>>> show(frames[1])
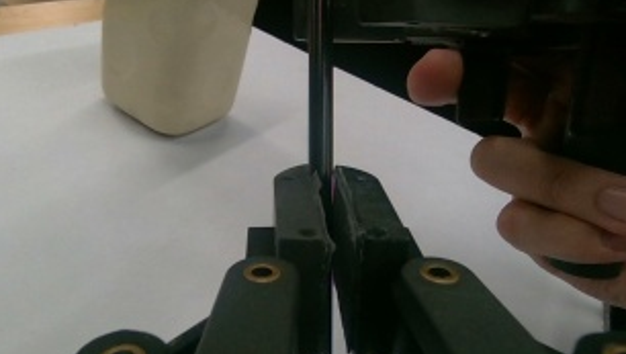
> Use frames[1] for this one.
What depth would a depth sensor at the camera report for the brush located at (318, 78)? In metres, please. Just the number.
0.106
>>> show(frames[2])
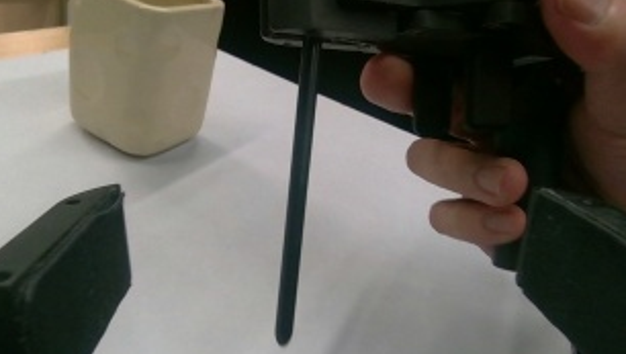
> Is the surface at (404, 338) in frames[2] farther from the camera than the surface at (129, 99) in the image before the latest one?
No
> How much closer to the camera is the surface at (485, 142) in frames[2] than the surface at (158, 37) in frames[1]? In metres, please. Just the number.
0.087
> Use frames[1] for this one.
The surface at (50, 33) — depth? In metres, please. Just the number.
0.384
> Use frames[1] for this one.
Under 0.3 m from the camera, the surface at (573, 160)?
Yes
